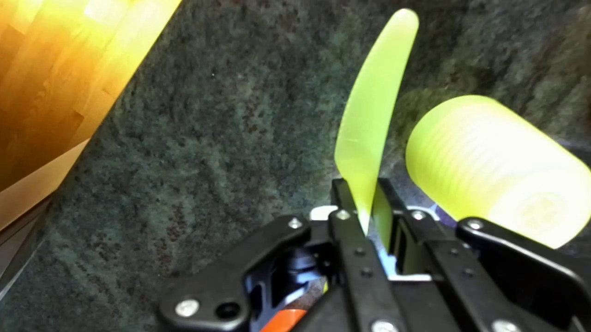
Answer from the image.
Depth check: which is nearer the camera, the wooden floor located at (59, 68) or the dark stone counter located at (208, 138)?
The dark stone counter
